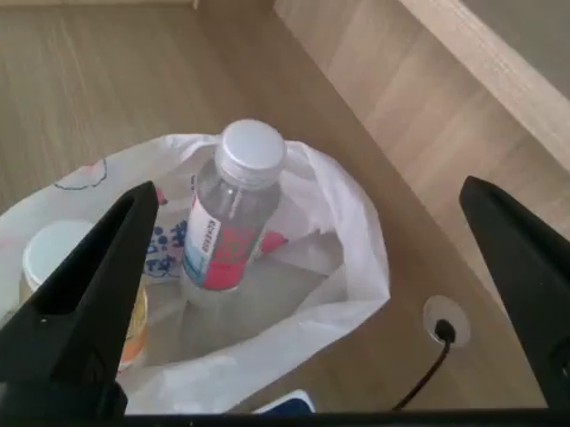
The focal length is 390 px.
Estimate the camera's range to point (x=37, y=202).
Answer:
about 285 mm
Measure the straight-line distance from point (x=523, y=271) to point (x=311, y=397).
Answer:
about 279 mm
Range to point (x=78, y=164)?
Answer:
about 368 mm
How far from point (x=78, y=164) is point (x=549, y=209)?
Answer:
about 458 mm
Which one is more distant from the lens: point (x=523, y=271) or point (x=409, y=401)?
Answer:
point (x=409, y=401)
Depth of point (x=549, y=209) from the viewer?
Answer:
about 379 mm
